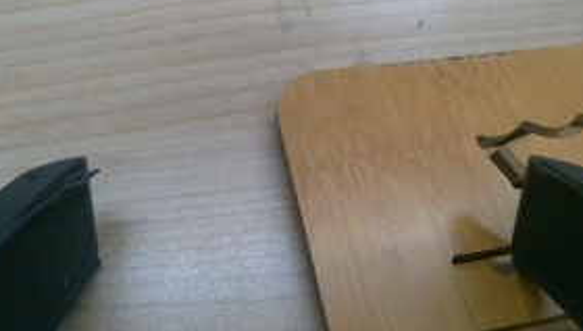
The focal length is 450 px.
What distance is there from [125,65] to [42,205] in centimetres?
6.3

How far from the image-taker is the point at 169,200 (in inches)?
4.15

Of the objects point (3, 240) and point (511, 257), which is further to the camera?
point (511, 257)

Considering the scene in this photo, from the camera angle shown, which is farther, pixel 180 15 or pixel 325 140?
pixel 180 15

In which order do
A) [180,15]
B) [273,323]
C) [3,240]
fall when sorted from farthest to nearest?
[180,15]
[273,323]
[3,240]

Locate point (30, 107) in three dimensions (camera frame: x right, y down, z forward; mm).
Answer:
(-67, -15, 110)

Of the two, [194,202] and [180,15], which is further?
[180,15]

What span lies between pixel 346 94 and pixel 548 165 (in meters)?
0.049

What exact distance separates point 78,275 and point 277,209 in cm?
4.7

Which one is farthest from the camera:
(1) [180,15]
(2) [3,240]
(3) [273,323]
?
(1) [180,15]

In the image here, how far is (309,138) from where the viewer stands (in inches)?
4.24

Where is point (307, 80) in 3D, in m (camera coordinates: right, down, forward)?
(0.004, -0.022, 0.116)

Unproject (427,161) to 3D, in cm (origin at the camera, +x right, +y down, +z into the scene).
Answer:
(3.2, -0.1, 11.0)

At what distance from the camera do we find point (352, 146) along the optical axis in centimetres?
10.8

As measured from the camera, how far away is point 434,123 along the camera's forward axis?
0.377ft

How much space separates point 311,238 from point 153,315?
0.037 meters

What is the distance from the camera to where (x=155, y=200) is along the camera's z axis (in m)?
0.105

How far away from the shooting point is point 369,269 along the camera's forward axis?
0.096 meters

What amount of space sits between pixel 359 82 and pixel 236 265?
55mm

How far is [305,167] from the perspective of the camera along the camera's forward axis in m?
0.104

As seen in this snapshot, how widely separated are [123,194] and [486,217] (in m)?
0.083

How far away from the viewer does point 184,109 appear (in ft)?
0.383

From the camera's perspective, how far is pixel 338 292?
3.66 inches
